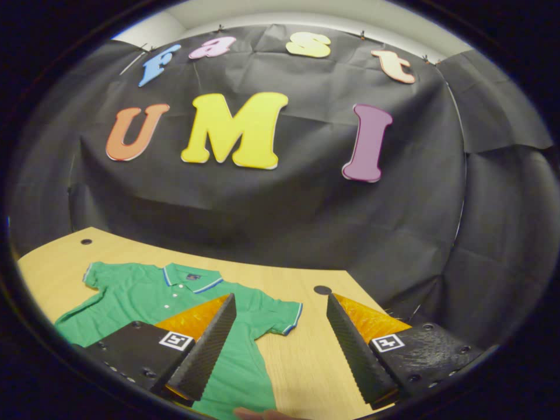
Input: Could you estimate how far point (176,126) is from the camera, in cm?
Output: Around 55.0 cm
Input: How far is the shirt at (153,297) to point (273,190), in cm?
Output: Around 48.2 cm
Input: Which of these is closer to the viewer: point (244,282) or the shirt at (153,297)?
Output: The shirt at (153,297)
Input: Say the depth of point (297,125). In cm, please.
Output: Around 53.2 cm
